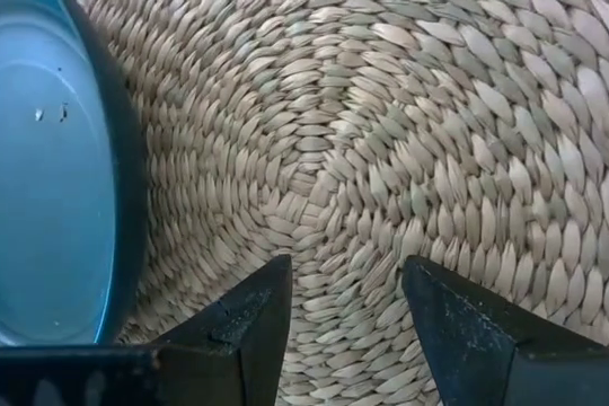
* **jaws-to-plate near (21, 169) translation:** 16 cm left / 1 cm up / 8 cm forward
